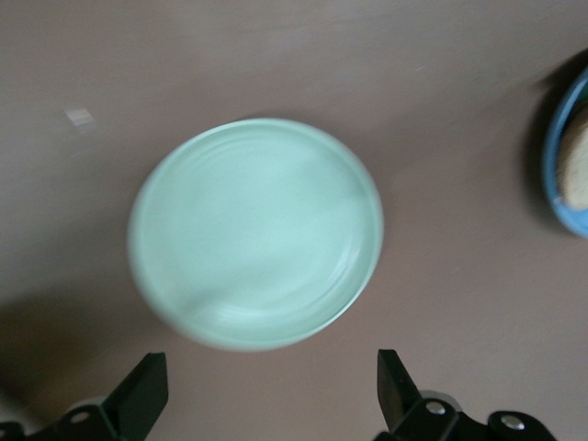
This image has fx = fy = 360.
What move in the plane at right angles to the fingers makes the tool tip face the blue plate @ (574, 220) head-on? Roughly is fine. -> Right 11 in / up 2 in.
Could you estimate how far the blue plate @ (574, 220) is from the camera? Roughly is fine. -> 14 in.
